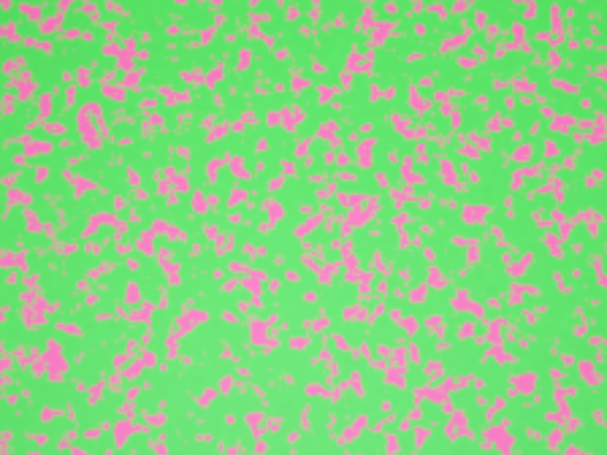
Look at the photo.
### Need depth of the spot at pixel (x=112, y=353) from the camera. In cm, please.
34.9 cm

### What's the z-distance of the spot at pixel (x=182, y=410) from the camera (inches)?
13.5 in

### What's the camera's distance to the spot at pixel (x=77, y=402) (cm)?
34.3 cm

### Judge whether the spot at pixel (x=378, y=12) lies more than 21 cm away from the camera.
Yes

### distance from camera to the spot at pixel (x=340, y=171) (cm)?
37.8 cm

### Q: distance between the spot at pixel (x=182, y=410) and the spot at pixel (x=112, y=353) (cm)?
2.9 cm

